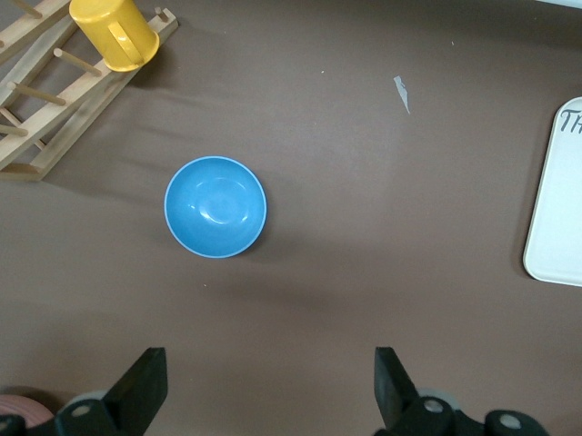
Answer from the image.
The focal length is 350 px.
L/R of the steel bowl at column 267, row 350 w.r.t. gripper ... not in view
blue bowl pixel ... column 215, row 206
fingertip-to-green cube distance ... no green cube in view
